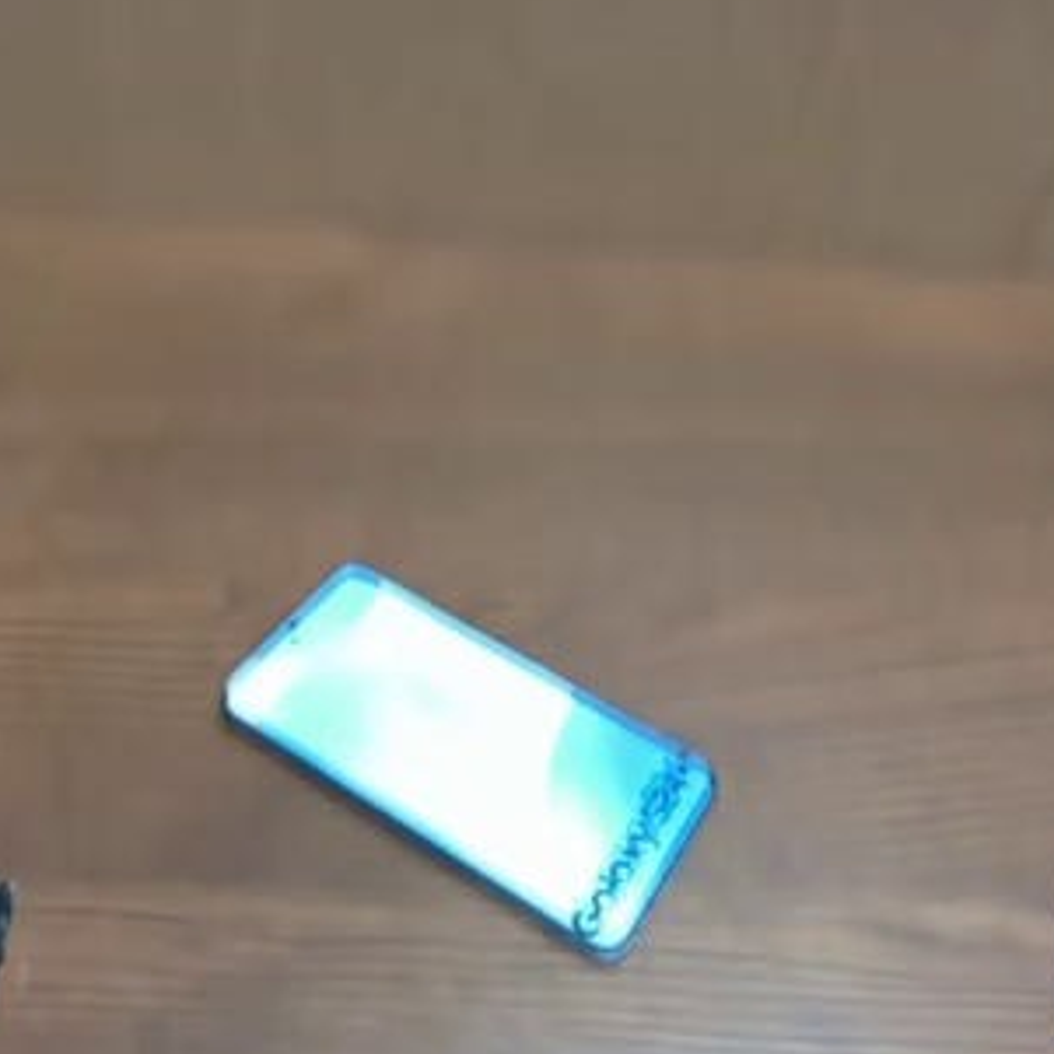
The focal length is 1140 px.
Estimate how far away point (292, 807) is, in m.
0.365
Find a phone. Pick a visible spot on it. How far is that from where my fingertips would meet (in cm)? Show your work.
Where the fingertips would meet: at (534, 894), depth ≈ 9.5 cm
Phone: at (516, 772), depth ≈ 37.0 cm
Ahead = object depth - fingertip depth = 37.0 - 9.5 = 27.5 cm
Right of the fingertips ≈ -0.9 cm
Down from the fingertips ≈ 5.7 cm
Total distance = sqrt(ahead^2 + right^2 + down^2) = sqrt(27.5^2 + (-0.9)^2 + 5.7^2) = 28.1 cm
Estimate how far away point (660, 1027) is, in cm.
32.5
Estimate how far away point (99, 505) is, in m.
0.452
